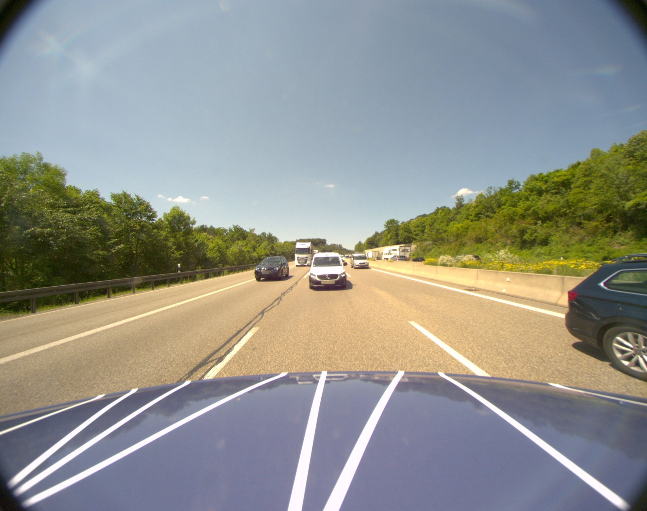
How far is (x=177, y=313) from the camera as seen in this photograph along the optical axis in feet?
24.0

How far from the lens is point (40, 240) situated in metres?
13.1

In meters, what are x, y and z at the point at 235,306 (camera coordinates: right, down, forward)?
(-3.15, 1.72, 8.03)

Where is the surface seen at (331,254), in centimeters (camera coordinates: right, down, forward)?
(43, -20, 1382)

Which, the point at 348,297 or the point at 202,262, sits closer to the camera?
the point at 348,297

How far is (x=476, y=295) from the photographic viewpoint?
8845 millimetres

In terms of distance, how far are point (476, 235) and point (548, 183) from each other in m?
15.1

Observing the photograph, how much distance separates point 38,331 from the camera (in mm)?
5744

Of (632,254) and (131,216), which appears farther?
(632,254)

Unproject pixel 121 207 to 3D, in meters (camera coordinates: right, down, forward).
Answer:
(-17.52, -4.37, 19.55)

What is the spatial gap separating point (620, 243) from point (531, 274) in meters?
31.9

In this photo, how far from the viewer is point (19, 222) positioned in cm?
1144

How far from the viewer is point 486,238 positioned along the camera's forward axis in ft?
167

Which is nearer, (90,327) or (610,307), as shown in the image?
(610,307)

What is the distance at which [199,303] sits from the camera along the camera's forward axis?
894 centimetres

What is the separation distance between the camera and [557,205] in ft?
114

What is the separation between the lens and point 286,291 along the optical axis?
453 inches

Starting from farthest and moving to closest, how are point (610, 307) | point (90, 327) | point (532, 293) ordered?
point (90, 327) → point (532, 293) → point (610, 307)

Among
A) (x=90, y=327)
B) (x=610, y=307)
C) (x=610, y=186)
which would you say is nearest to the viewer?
(x=610, y=307)

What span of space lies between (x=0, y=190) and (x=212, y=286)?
11.7 m

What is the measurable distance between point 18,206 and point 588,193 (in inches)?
2272

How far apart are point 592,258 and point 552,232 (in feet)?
40.1

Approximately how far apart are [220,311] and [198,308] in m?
1.22
